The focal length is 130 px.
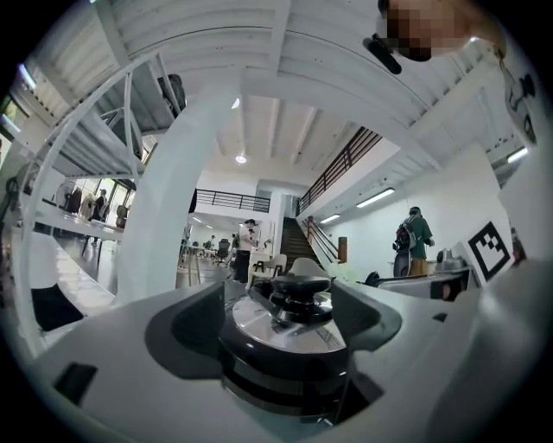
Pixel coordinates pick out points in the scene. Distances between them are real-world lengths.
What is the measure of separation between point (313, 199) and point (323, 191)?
92.3 cm

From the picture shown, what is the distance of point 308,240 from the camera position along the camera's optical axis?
4708 mm

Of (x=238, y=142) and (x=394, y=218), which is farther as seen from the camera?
(x=238, y=142)

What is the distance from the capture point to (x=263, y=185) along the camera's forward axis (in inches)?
287.99

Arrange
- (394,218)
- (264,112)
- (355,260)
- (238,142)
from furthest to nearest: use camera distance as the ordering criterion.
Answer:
1. (238,142)
2. (264,112)
3. (355,260)
4. (394,218)

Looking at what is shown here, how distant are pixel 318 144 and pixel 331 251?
5208 mm

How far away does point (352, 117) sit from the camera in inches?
47.14

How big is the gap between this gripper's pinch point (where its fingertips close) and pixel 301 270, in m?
1.331

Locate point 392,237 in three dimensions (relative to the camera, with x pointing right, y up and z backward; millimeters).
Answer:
(2708, -403, -2562)

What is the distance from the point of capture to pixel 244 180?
266.70 inches

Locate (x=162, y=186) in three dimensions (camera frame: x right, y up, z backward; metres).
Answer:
(-0.547, 0.161, -0.483)

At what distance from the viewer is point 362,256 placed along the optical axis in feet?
11.349

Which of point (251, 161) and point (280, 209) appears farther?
point (251, 161)

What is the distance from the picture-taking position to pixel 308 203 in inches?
224.52

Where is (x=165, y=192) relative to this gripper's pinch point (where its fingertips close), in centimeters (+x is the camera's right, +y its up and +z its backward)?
(-53.9, 18.5, -37.8)

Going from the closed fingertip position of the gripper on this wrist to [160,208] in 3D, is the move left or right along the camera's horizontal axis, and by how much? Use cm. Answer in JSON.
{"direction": "left", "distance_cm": 54.6}

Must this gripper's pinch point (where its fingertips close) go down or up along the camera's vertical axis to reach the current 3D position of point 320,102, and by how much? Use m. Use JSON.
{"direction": "up", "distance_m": 1.339}

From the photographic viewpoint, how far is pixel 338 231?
4874mm

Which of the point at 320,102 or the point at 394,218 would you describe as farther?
the point at 394,218

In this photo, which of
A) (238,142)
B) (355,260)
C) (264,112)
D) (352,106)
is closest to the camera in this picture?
(352,106)

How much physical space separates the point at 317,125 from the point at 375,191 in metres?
3.796

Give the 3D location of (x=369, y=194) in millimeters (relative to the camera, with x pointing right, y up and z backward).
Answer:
(2488, 738, -3197)

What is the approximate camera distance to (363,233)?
11.733 ft

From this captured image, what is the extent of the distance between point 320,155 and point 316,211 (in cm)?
375.3

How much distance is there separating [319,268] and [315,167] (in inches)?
291.19

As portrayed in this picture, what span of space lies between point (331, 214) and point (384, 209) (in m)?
2.213

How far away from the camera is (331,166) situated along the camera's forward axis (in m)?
3.861
